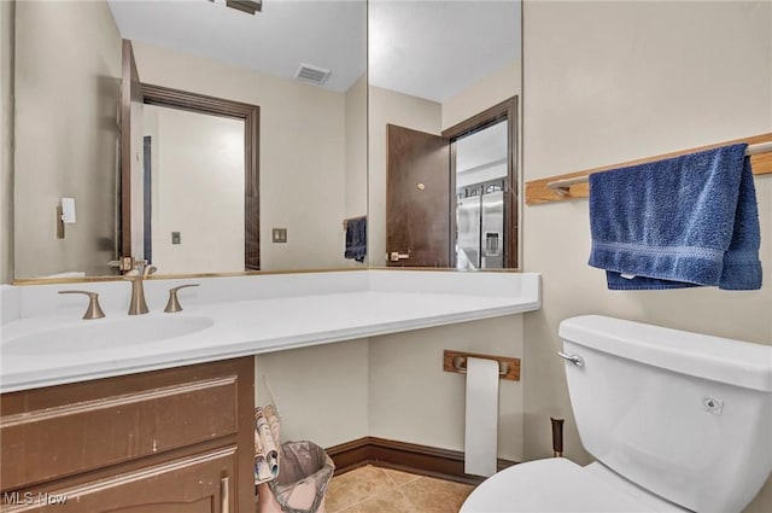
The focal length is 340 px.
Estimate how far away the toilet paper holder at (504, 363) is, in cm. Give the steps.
Edges: (443, 360), (520, 369)
True size ≈ 33.4 cm
Apparent size = √((520 − 443)² + (369 − 360)²) = 78 px
Depth = focal length × true size ÷ apparent size = 340 × 33.4 ÷ 78 = 145.6 cm
